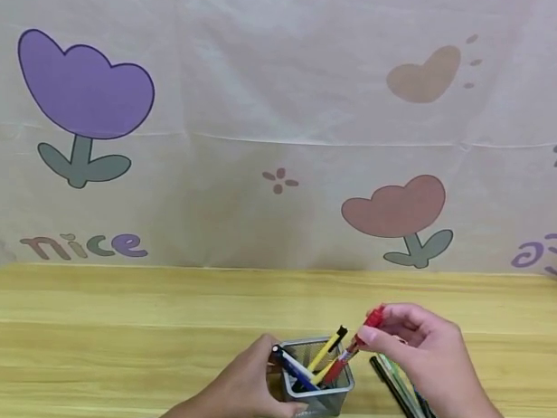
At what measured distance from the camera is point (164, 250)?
2.302ft

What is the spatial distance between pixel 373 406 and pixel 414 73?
0.458 metres

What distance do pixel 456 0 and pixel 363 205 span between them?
0.295 metres

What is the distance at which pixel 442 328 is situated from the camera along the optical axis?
39.4 centimetres

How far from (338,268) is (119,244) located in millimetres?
381

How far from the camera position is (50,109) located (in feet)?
1.614

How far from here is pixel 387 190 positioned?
600 mm

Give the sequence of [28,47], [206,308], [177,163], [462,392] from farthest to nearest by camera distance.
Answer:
[206,308]
[177,163]
[28,47]
[462,392]

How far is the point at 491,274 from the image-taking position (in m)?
0.748

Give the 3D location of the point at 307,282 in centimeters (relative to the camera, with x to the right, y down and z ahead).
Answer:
(5.1, 14.2, 72.3)

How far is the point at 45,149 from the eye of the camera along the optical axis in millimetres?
536

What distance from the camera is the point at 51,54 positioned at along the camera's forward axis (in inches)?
17.63

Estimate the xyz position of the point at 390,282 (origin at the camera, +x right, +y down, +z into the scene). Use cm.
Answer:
(19.4, 14.3, 72.5)

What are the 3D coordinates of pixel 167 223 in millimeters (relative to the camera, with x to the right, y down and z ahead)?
(-172, 25, 641)

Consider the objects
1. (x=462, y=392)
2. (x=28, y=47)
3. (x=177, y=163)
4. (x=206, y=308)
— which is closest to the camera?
(x=462, y=392)

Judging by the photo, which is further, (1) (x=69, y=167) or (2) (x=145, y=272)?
(2) (x=145, y=272)

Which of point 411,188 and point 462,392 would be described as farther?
point 411,188

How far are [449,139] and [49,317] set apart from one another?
25.18 inches

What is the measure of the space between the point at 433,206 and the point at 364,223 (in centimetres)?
10.2

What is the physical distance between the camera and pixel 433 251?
70.3 centimetres

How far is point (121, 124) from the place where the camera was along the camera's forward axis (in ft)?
1.666

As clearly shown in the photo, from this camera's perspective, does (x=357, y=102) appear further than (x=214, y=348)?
No

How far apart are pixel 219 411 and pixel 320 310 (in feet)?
0.874
